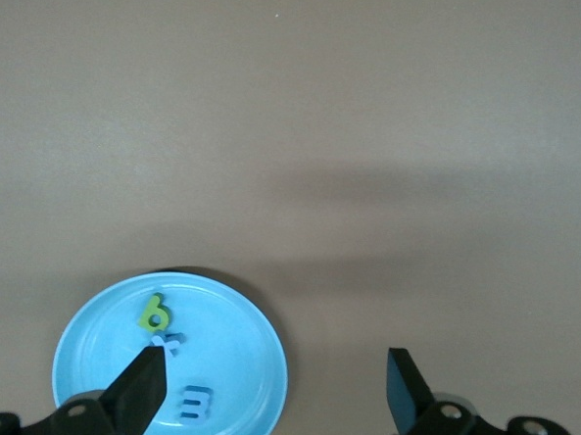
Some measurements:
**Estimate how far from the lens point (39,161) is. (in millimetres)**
322 millimetres.

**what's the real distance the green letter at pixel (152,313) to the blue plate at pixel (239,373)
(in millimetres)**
99 millimetres.

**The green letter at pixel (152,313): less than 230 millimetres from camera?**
No.

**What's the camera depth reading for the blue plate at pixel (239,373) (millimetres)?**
354 millimetres.

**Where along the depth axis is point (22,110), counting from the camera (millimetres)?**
316 millimetres.

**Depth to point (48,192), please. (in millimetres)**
326 millimetres.

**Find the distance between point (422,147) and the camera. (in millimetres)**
345 millimetres.

